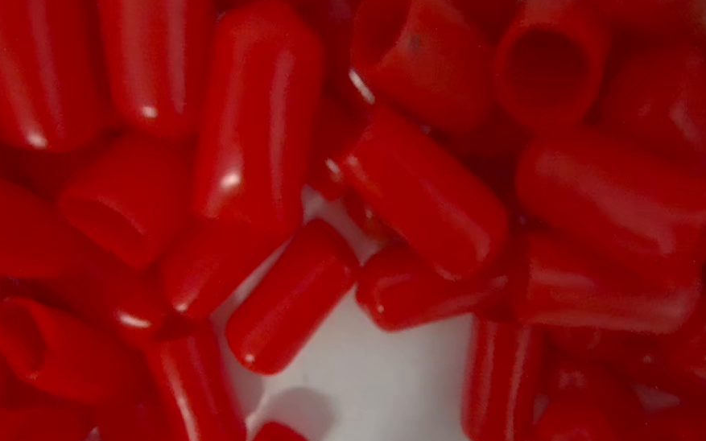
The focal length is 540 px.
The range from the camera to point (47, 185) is 73 millimeters.
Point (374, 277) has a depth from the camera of 79 millimeters.
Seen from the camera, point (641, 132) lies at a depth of 63 millimeters.
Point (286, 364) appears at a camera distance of 83 millimeters.
